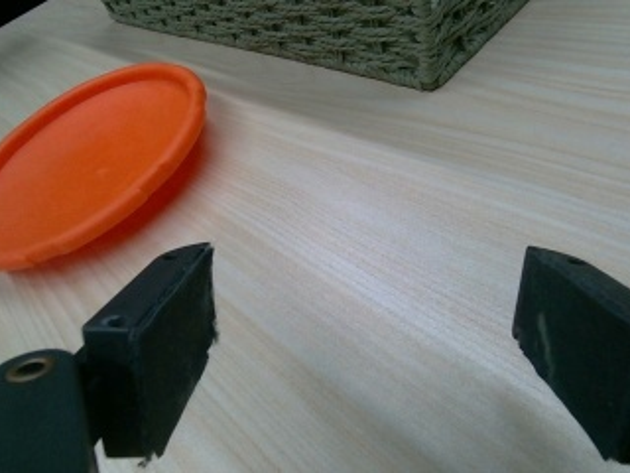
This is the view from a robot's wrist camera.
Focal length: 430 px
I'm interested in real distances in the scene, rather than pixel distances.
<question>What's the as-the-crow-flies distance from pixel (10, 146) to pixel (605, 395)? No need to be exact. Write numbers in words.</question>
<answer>Thirty-two centimetres.</answer>
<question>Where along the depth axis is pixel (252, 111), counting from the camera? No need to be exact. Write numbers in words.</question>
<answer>Twenty-five centimetres.</answer>
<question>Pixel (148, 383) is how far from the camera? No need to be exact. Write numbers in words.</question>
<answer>Seven centimetres.</answer>
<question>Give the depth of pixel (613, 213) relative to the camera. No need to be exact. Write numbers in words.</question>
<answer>Fourteen centimetres.</answer>
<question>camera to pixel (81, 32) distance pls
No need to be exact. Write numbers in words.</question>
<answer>Forty-four centimetres.</answer>
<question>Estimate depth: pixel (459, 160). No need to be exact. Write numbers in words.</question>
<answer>Seventeen centimetres.</answer>
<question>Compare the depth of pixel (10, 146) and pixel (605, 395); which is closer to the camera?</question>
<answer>Pixel (605, 395).</answer>
